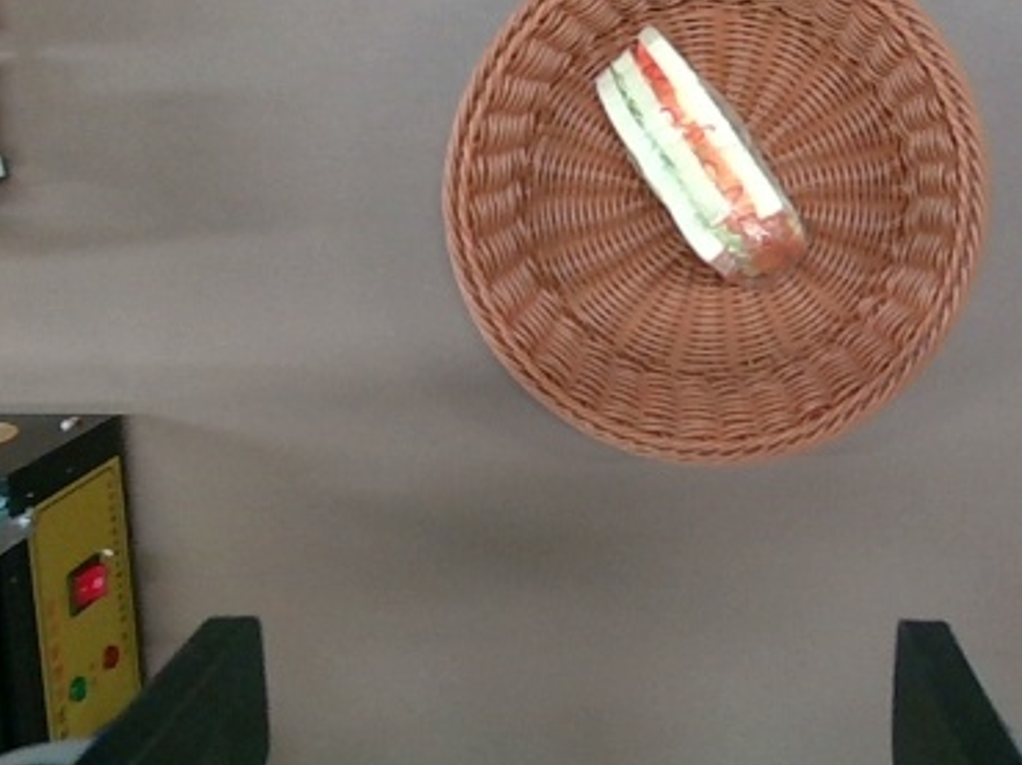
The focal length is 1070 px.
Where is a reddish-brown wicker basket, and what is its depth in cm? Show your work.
Position in the image: (664, 360)
Edge pixels: (446, 190), (984, 190)
Apparent span = 984 − 446 = 538 px
Real span ≈ 29.0 cm
Depth = focal length × real span / apparent span = 1070 × 29.0 / 538 = 57.7 cm
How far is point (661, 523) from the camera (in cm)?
66.7
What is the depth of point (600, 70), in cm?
61.0
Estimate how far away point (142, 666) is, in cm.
68.4
